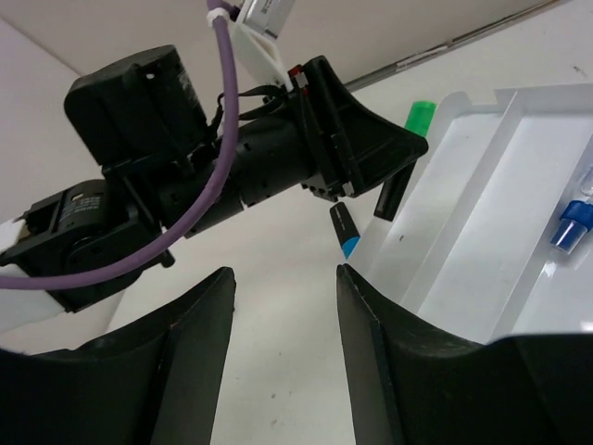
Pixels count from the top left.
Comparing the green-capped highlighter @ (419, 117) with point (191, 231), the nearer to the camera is point (191, 231).
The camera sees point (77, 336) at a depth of 75.7 cm.
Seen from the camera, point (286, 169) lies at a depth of 24.8 cm.
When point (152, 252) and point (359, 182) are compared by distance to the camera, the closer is point (152, 252).
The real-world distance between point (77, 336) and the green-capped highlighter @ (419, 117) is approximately 79.1 cm.
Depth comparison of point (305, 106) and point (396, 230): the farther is point (396, 230).
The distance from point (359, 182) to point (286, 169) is 5.1 cm.
